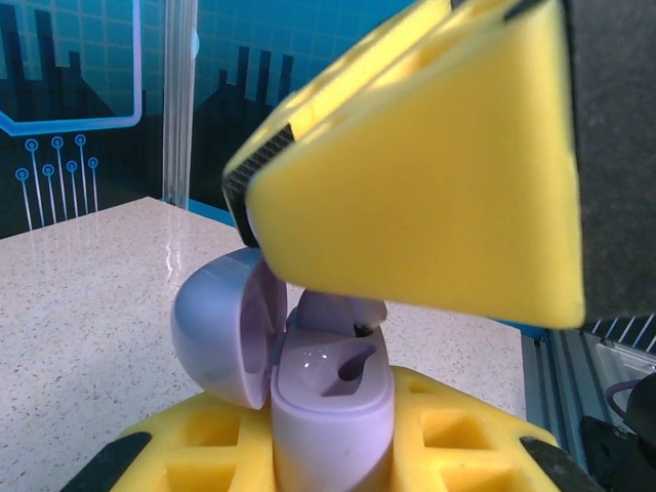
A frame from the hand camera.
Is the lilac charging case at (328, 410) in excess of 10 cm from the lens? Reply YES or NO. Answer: NO
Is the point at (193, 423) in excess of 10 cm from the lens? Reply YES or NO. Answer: NO
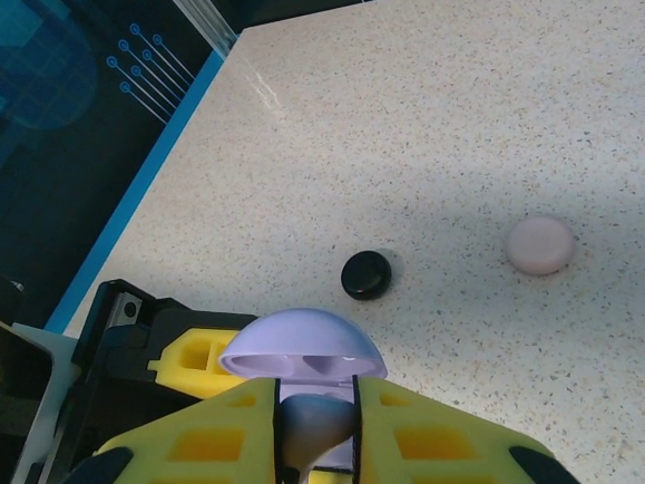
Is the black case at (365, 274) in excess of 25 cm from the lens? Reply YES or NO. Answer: YES
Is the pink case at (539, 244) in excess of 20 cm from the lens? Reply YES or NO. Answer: YES
